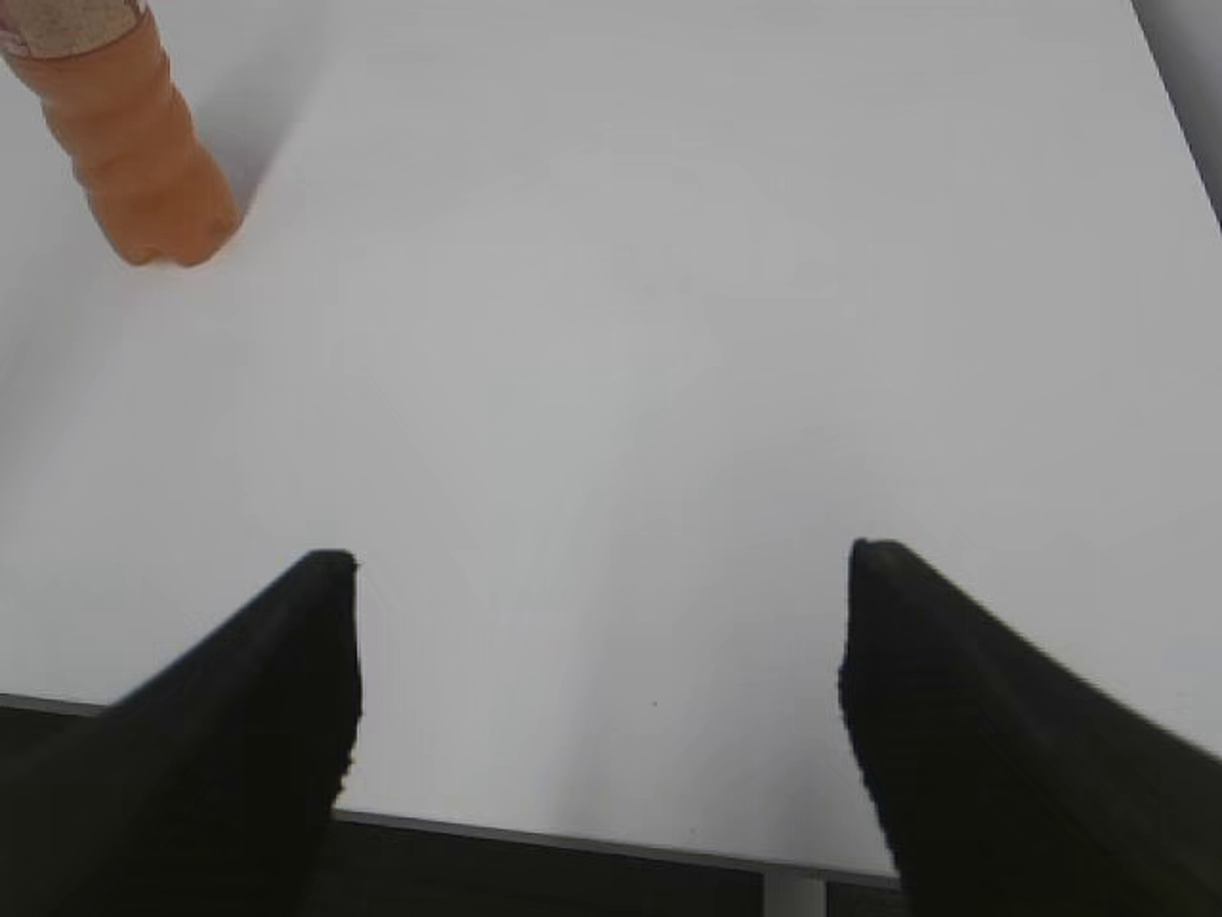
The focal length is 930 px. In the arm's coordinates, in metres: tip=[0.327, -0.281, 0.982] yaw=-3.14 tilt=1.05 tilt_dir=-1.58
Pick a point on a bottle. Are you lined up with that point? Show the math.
Bottle: at (117, 113)
Spot straight below the gripper: (575, 903)
Gap right in the picture ≈ -0.195 m
Gap up in the picture ≈ 0.289 m
Picture right, in the arm's axes = (cos(yaw), sin(yaw)) = (cos(-3.14), sin(-3.14)) = (-1.000, -0.002)
Picture up, in the arm's axes = (-sin(yaw), cos(yaw)) = (0.002, -1.000)
Move = gap right × picture right + gap up × picture up = -0.195 × (-1.000, -0.002) + 0.289 × (0.002, -1.000) = (0.196, -0.289) m
New position = tip + move = (0.327, -0.281) + (0.196, -0.289) = (0.523, -0.570) m
Length of the move = √(0.196² + (-0.289)²) = 0.349 m
Lined up (within 0.02 m)? 0.349 ≥ 0.02, so no
